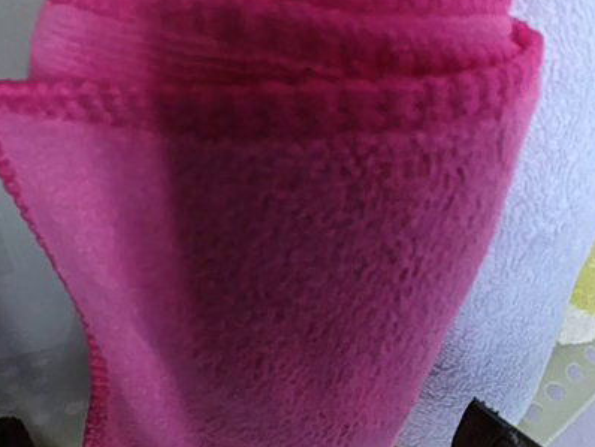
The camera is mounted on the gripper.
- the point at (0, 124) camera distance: 5.5cm
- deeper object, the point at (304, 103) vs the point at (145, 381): The point at (145, 381)
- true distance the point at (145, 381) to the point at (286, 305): 2.7cm
